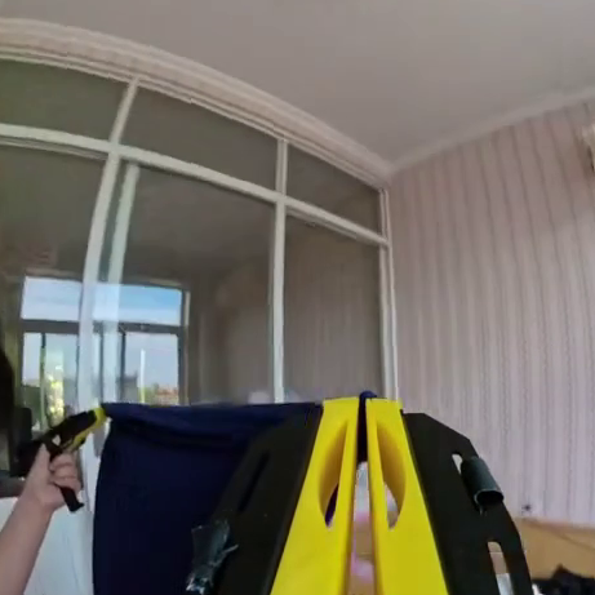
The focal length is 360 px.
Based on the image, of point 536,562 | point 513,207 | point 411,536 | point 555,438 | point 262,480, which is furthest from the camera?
point 513,207

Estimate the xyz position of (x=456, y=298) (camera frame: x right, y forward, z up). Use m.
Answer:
(0.949, 2.078, 0.025)

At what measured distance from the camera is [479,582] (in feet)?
0.15

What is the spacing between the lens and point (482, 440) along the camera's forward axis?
1.76 metres

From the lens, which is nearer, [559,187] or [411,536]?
[411,536]

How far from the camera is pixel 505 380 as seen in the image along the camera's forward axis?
67.85 inches

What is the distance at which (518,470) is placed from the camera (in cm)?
153.7

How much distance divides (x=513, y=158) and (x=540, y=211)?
0.40m

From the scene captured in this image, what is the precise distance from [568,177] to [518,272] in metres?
0.61

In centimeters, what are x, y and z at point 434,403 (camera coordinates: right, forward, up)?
(84.3, 205.9, -62.9)

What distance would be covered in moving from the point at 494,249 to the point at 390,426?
7.038 ft

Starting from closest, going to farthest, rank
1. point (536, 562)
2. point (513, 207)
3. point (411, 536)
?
point (411, 536), point (536, 562), point (513, 207)

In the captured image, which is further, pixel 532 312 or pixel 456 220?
pixel 456 220

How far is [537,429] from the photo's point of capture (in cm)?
150.3

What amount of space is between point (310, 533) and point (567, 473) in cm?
198.0

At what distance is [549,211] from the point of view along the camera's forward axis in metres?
1.67

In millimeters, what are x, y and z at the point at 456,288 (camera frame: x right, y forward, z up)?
(949, 2086, 88)

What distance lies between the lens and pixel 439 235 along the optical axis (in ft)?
7.39

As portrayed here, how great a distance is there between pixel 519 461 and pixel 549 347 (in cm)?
63.6

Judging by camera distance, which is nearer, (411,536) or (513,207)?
(411,536)

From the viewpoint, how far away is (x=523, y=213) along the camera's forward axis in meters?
1.80

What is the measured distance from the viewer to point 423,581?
49 millimetres

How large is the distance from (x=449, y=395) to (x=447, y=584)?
219.4cm
